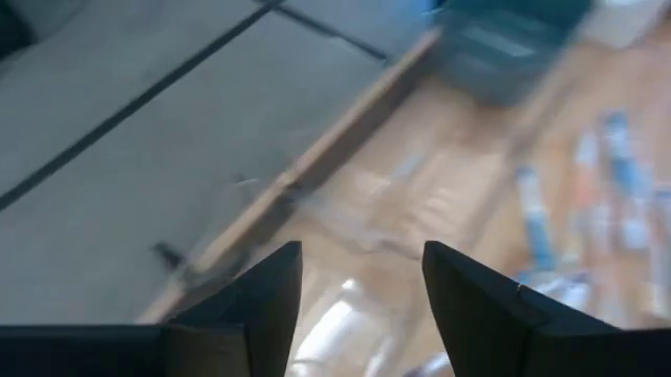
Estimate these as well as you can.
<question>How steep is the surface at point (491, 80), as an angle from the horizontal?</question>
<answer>About 78°.</answer>
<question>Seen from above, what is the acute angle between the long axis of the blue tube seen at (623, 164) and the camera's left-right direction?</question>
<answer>About 75°.</answer>
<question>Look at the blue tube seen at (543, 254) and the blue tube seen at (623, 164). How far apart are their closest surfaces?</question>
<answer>About 83 millimeters.</answer>
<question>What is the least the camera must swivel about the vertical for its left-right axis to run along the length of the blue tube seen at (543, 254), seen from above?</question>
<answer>About 84°.</answer>
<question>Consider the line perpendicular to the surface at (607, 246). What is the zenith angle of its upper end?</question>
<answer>About 0°.</answer>
